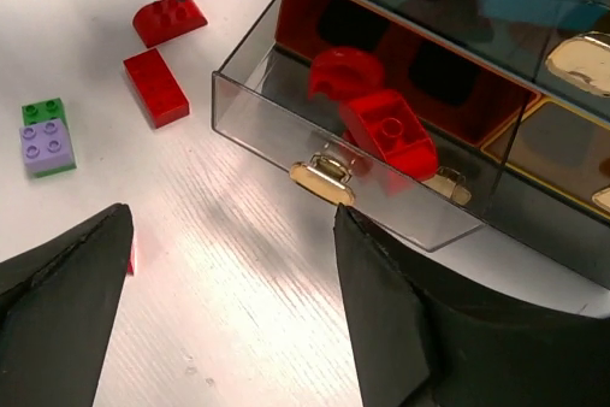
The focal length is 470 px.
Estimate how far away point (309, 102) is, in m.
0.34
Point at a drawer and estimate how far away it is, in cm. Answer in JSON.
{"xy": [543, 12], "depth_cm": 22.3}
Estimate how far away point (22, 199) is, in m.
0.36
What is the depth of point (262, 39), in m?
0.31
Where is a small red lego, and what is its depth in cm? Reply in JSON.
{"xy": [344, 72], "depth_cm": 30.7}
